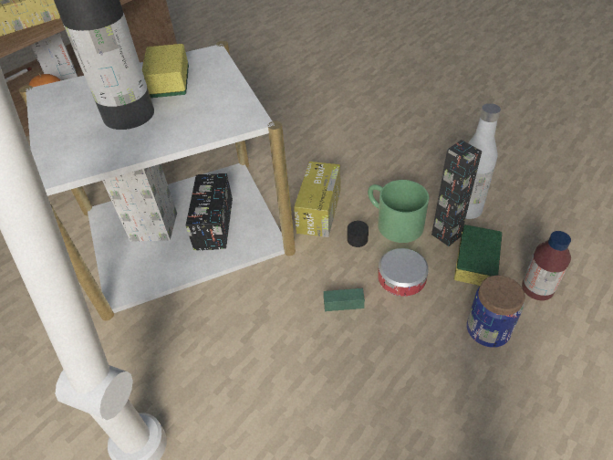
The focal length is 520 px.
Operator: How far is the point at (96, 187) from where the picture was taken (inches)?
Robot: 43.7 inches
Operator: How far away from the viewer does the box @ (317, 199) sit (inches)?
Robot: 37.2 inches
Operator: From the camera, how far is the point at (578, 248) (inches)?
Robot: 36.4 inches
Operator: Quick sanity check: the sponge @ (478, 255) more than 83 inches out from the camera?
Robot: no
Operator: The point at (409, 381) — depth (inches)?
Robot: 30.3 inches
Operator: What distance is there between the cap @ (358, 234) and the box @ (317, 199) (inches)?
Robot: 3.8 inches
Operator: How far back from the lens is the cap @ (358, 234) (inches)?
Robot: 36.9 inches
